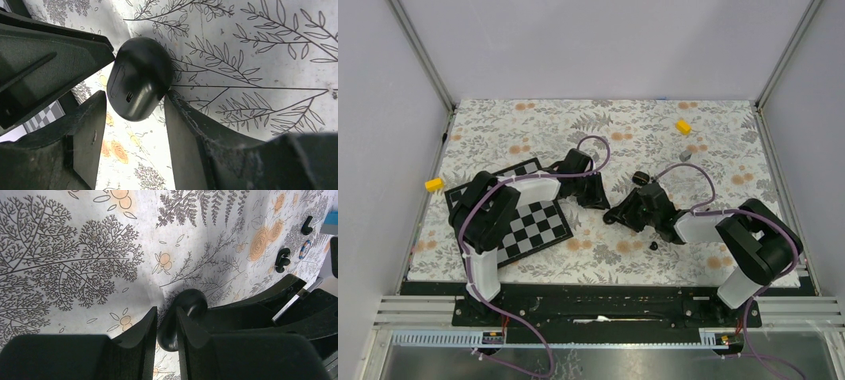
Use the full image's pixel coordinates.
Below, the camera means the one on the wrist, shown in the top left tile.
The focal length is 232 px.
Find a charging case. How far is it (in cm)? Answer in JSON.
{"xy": [140, 77], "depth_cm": 12.8}
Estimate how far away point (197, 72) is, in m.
0.128
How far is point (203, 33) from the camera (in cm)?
11.7
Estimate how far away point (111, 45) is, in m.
0.167
